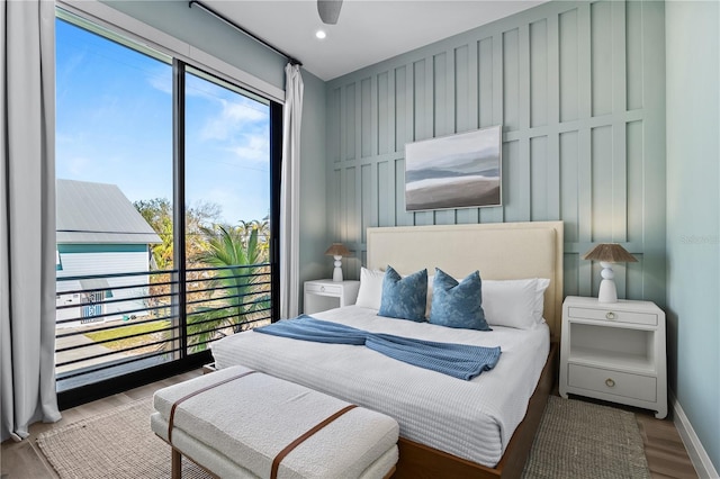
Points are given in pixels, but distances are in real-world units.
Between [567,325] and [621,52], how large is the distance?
2.04m

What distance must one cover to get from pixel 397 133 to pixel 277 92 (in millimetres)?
1302

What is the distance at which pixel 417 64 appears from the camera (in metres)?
3.64

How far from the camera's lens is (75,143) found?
2.49 m

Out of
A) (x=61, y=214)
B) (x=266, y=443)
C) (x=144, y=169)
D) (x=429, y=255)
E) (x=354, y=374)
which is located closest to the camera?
(x=266, y=443)

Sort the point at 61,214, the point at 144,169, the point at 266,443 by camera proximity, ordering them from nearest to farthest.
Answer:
the point at 266,443 → the point at 61,214 → the point at 144,169

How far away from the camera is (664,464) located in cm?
177

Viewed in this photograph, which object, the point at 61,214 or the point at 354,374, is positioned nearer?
the point at 354,374

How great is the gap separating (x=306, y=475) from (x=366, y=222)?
3075 millimetres

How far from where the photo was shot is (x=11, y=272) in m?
2.04

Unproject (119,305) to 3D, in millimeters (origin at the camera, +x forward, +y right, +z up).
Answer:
(2707, -1798, -493)

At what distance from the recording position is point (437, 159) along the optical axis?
3.47 meters

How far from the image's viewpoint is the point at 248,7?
299 cm

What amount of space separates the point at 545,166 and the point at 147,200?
126 inches

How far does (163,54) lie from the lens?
289 cm

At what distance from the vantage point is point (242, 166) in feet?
11.8

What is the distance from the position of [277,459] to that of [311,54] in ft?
12.1

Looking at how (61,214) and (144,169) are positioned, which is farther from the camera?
(144,169)

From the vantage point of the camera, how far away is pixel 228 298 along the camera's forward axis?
3410 mm

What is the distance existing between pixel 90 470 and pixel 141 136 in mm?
2257

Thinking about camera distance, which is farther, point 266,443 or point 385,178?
point 385,178

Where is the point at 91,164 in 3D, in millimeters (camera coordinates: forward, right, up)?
(2562, -1901, 530)

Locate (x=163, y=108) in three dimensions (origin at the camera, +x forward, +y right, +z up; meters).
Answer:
(2.98, -1.62, 1.08)
